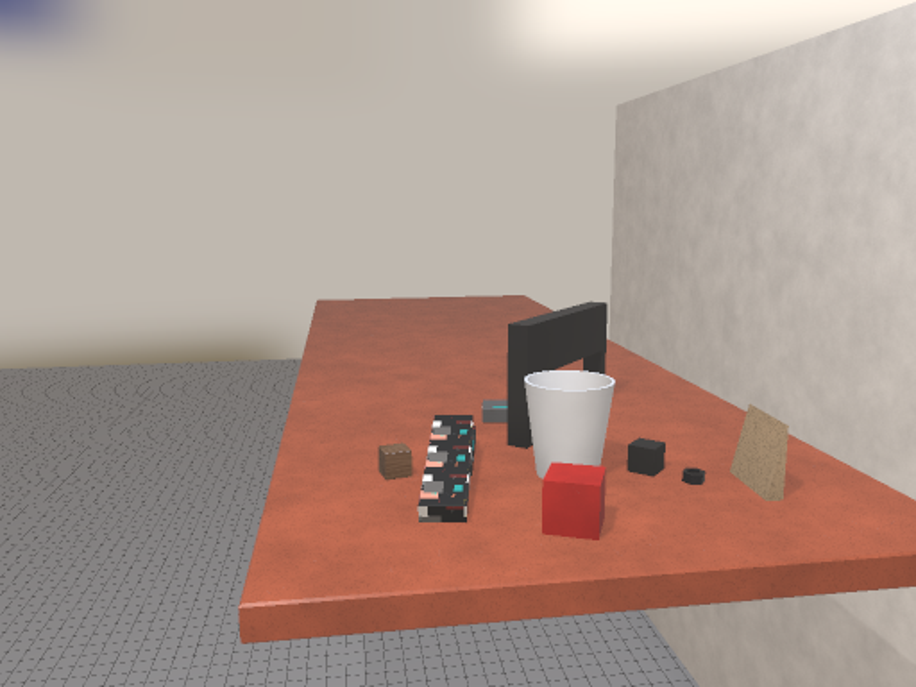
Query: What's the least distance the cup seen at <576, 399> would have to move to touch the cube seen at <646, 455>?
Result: 0.026 metres
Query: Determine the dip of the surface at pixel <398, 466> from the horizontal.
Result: 90°
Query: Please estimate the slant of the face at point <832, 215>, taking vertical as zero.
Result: 0°
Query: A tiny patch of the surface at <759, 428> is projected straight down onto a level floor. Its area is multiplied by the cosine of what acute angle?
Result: 77°
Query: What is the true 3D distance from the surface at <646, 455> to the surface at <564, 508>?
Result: 0.172 metres
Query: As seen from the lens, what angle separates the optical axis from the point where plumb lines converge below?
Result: 79°
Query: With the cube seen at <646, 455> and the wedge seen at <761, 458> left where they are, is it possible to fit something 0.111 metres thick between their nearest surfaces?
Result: No
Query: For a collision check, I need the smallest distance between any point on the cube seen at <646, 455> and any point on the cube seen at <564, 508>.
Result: 0.119 metres
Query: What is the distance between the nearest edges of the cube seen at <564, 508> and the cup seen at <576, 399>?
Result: 0.064 metres
